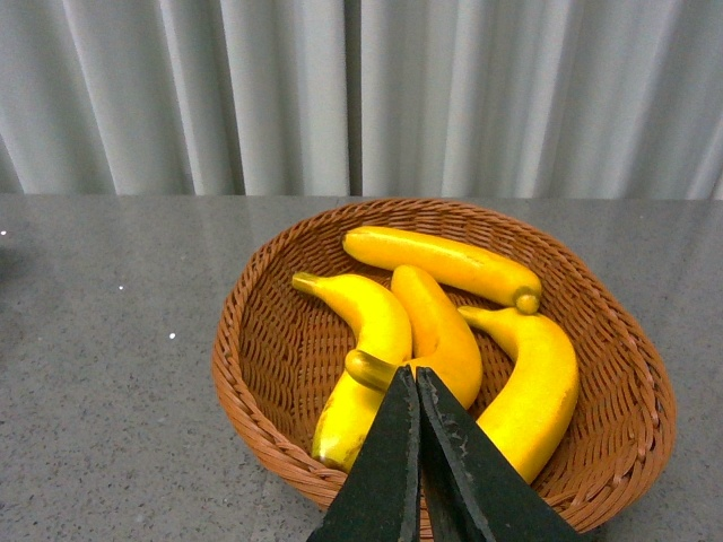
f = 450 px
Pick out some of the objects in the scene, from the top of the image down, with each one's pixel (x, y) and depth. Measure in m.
- white curtain: [510, 98], 0.599 m
- yellow banana: [480, 271], 0.361 m
- yellow banana: [380, 324], 0.302 m
- yellow banana: [443, 342], 0.289 m
- brown wicker basket: [279, 351], 0.314 m
- yellow banana: [529, 418], 0.231 m

